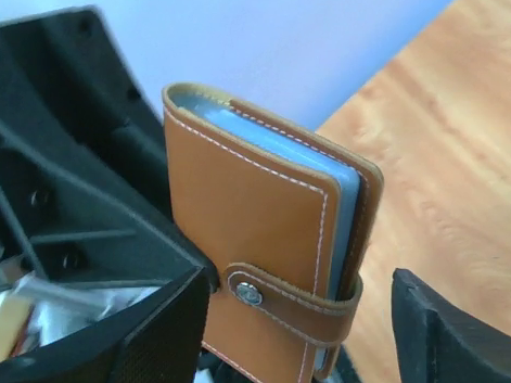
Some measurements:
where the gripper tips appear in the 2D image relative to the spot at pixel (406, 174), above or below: below
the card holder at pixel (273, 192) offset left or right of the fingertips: left: 0.7 centimeters
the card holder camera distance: 13.1 centimeters
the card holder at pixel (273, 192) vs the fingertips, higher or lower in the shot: higher
